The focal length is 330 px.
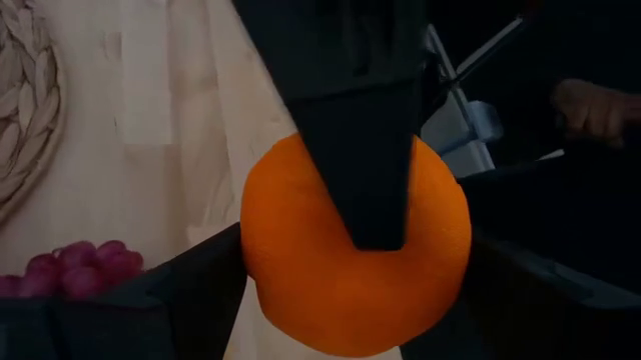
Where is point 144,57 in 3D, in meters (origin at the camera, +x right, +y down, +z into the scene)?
(-0.180, -0.128, 0.326)

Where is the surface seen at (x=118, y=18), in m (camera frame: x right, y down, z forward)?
(-0.209, -0.169, 0.329)

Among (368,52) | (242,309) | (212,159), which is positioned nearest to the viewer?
(368,52)

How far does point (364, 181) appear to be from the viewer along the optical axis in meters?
0.075

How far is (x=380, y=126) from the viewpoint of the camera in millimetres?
71

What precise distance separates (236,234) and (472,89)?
263.7 centimetres

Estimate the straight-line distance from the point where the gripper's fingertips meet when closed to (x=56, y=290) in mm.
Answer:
192

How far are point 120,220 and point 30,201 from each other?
5.9cm

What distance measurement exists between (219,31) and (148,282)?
1.301ft

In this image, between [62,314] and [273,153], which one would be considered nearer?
[62,314]

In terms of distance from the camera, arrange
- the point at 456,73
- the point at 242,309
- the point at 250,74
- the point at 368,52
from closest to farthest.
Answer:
the point at 368,52, the point at 242,309, the point at 250,74, the point at 456,73

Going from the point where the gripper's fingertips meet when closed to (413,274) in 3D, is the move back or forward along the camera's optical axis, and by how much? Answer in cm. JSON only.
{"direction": "back", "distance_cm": 2.6}

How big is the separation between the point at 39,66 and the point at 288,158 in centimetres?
29.6

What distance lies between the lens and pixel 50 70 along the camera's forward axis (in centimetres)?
26.6

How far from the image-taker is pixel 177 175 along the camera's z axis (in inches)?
11.69

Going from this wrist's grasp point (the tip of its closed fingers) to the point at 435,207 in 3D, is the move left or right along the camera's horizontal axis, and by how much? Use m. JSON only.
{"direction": "right", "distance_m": 0.019}

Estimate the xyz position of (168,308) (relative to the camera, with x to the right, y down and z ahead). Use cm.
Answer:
(-2.8, 2.3, 5.8)

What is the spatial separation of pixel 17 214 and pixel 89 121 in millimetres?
91

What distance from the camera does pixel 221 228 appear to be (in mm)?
298

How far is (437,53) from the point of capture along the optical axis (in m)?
2.633

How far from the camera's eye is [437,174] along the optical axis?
0.086m

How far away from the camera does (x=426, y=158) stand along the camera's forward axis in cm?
8.7

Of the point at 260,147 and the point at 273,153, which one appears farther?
the point at 260,147

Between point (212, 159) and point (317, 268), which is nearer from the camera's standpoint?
point (317, 268)

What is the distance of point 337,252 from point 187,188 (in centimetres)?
24.8

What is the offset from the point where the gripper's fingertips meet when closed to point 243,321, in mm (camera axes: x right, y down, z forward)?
(-77, 100, 167)

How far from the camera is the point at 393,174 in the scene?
0.074 m
